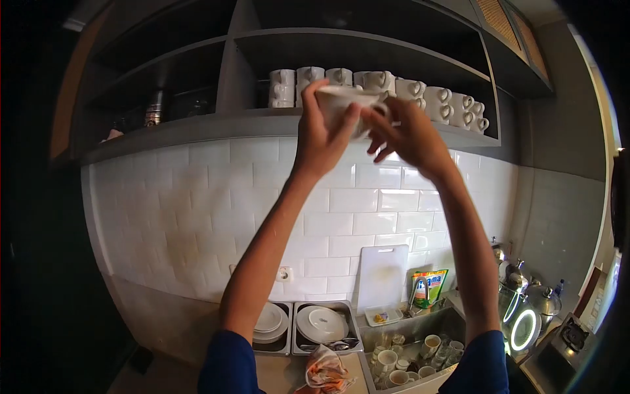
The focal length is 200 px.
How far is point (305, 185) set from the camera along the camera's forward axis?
10.09 inches

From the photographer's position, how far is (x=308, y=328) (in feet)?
2.274

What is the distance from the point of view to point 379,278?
2.825 ft

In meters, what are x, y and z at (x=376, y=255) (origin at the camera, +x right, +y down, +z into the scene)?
(0.260, 0.234, 0.848)

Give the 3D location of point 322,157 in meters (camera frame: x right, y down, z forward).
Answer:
(0.006, -0.055, 0.248)

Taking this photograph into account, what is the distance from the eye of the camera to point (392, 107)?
0.698 feet

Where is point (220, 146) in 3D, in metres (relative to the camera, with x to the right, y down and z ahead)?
(-0.393, -0.223, 0.723)

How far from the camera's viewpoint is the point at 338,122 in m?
0.229

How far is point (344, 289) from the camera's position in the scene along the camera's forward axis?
0.881 metres

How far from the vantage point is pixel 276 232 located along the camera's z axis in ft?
0.823

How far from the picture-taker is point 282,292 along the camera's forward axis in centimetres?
86.6

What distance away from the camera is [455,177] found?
7.02 inches
